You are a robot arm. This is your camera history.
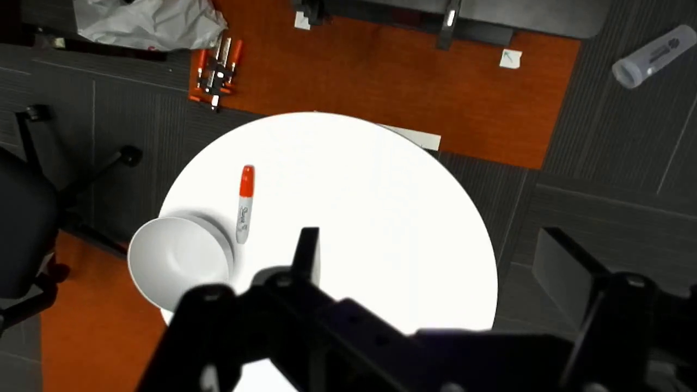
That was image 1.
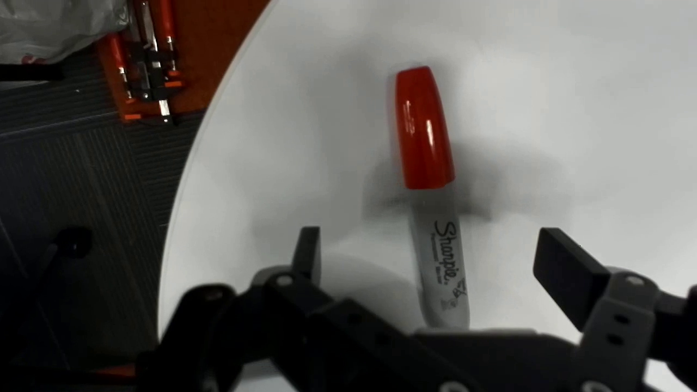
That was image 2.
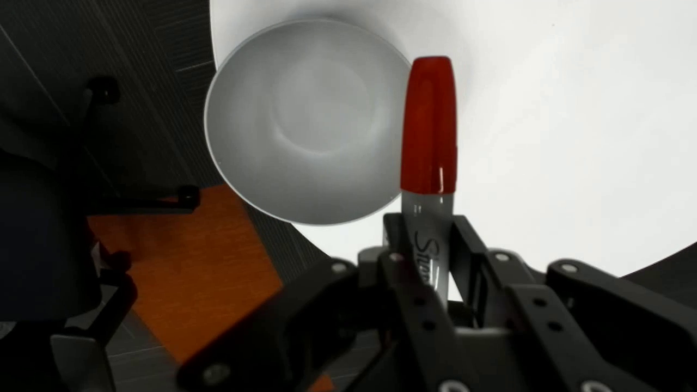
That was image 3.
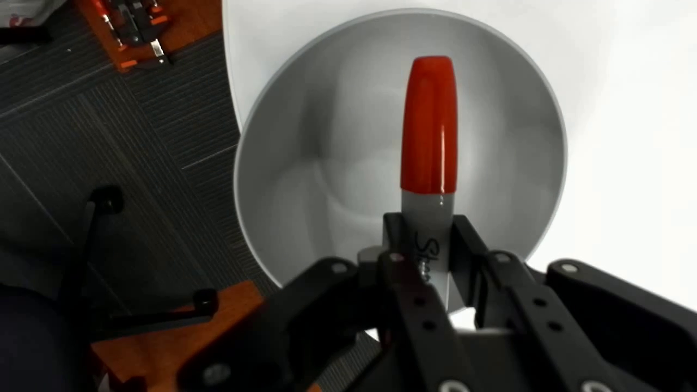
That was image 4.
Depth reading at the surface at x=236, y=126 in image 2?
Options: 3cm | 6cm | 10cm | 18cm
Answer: 18cm
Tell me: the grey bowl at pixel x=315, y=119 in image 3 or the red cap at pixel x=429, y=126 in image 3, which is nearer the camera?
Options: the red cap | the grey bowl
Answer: the red cap
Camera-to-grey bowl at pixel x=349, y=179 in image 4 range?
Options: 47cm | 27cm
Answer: 27cm
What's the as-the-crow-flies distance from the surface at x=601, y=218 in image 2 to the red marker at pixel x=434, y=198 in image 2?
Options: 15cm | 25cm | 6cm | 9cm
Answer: 9cm
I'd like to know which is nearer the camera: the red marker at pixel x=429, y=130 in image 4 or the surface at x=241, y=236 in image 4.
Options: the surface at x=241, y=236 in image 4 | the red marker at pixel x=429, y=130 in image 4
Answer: the red marker at pixel x=429, y=130 in image 4
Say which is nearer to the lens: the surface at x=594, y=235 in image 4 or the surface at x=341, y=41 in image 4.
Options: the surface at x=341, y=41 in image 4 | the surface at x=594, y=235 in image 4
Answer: the surface at x=341, y=41 in image 4
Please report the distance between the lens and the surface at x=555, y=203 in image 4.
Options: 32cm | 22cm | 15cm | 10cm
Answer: 22cm
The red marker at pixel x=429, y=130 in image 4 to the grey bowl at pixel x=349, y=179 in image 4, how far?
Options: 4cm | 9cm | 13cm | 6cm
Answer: 13cm
